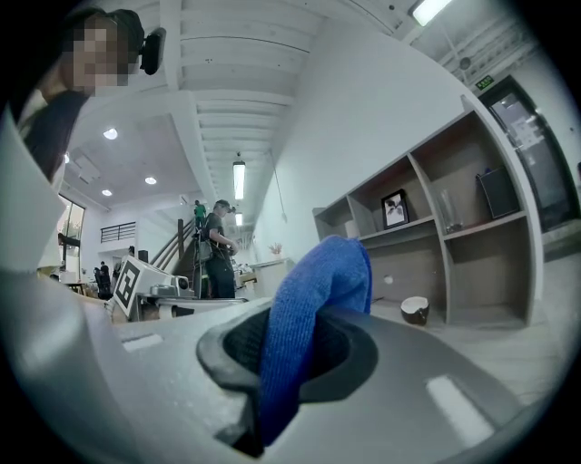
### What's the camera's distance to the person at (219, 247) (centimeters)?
~136.3 centimeters.

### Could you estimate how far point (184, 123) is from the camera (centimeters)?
~110.5 centimeters.

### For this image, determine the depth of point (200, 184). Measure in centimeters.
~226.8 centimeters.

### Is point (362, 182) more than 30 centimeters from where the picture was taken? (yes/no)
Yes.

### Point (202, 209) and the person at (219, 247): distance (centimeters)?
~418.4 centimeters.

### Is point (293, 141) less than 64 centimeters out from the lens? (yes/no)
No.

